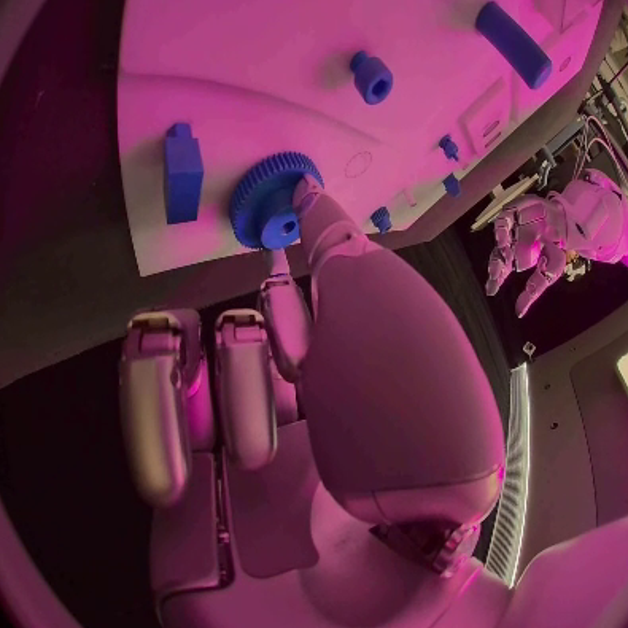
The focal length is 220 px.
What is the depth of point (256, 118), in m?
0.084
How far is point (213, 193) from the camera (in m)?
0.106
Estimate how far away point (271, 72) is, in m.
0.066
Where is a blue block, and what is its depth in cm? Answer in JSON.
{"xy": [183, 170], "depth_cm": 5.9}
